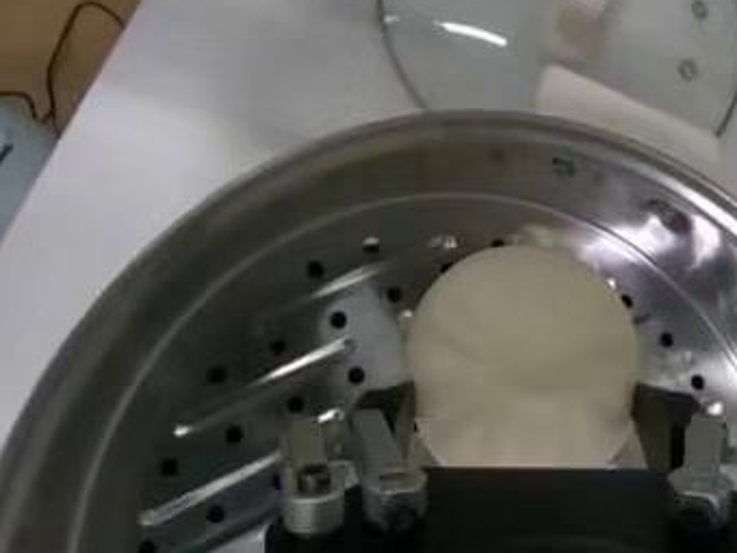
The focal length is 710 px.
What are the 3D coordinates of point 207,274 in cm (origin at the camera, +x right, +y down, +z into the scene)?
(-5.5, -0.1, 26.1)

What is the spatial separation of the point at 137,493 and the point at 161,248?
3.88 inches

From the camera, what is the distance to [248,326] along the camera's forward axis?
28.8cm

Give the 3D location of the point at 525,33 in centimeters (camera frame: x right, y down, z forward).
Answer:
(11.1, -17.2, 48.2)

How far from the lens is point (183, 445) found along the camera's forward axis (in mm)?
276

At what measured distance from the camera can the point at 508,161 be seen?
261 mm

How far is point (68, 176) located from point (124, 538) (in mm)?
257

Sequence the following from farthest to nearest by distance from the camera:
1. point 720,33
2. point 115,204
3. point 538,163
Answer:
point 720,33 > point 115,204 > point 538,163

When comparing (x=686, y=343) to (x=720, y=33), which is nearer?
(x=686, y=343)

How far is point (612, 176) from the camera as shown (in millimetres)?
253

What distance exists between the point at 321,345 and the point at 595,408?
114mm

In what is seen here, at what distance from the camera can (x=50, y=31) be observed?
4.230 feet

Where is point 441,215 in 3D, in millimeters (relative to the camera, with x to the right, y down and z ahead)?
(32, -26, 301)

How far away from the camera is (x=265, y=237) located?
27.3 centimetres

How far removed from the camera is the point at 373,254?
29.8 centimetres

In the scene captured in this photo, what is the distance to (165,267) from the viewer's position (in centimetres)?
22.6

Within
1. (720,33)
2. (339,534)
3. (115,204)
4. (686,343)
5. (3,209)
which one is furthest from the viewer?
(3,209)

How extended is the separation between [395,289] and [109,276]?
214 millimetres

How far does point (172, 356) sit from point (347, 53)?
0.274m

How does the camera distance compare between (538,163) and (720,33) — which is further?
(720,33)

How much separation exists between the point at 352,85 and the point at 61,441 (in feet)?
1.023

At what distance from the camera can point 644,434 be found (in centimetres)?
20.3

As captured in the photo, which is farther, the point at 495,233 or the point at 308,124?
the point at 308,124
